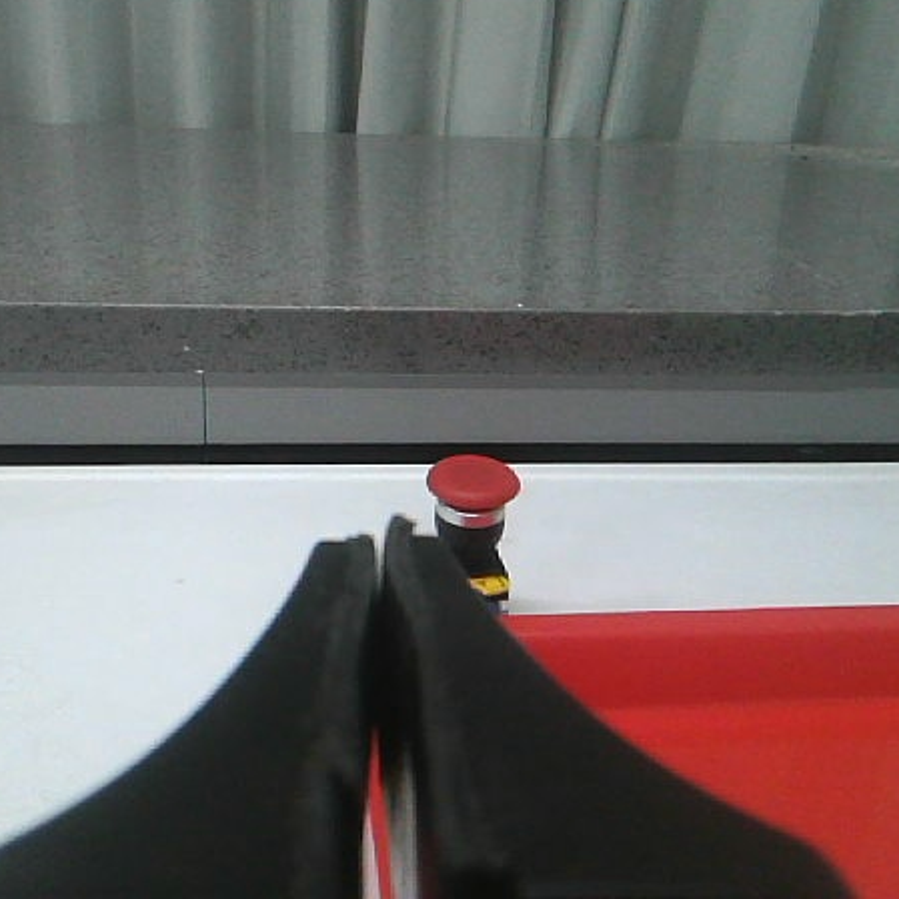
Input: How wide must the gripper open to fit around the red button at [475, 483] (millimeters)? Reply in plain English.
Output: Edge to edge, the red button at [475, 483] spans 38 mm.
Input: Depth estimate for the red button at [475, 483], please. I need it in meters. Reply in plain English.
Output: The z-distance from the camera to the red button at [475, 483] is 0.402 m.
